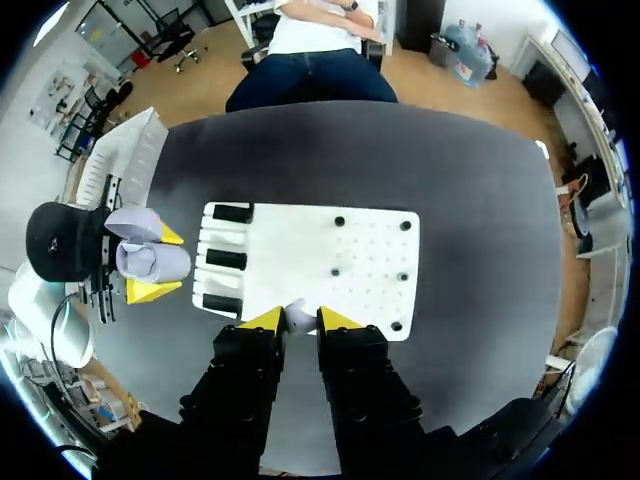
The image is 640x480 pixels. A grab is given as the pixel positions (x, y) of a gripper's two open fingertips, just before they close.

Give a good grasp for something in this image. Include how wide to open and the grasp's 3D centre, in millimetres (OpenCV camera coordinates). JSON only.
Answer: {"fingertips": [[223, 318], [227, 287]], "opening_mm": 43, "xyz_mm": [-109, 93, 256]}

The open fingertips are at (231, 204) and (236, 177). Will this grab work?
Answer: No

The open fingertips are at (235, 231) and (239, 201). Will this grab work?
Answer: Yes

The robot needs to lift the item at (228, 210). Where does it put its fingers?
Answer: [[236, 231], [239, 201]]

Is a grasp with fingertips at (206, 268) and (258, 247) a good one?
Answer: Yes

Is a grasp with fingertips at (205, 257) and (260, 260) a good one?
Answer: Yes

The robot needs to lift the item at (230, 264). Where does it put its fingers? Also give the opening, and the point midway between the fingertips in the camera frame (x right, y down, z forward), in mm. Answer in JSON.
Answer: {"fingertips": [[228, 275], [232, 244]], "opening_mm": 42, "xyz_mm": [-102, 35, 265]}

